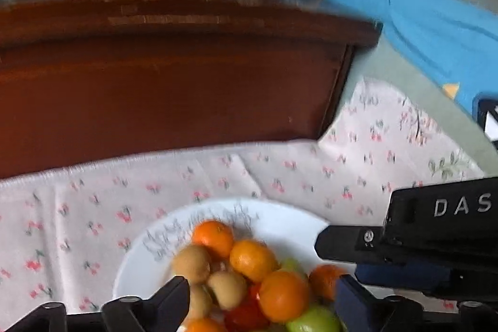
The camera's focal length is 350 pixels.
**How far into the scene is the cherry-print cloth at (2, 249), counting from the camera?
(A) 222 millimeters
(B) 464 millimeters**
(A) 222 millimeters

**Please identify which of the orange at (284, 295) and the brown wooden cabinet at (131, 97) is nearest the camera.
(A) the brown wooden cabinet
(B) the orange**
(B) the orange

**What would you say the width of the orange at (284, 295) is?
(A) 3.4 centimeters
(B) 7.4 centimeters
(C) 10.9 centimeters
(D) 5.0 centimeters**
(A) 3.4 centimeters

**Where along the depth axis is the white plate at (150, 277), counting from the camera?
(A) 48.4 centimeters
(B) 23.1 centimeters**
(B) 23.1 centimeters

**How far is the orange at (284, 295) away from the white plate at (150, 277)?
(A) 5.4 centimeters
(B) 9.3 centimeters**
(B) 9.3 centimeters

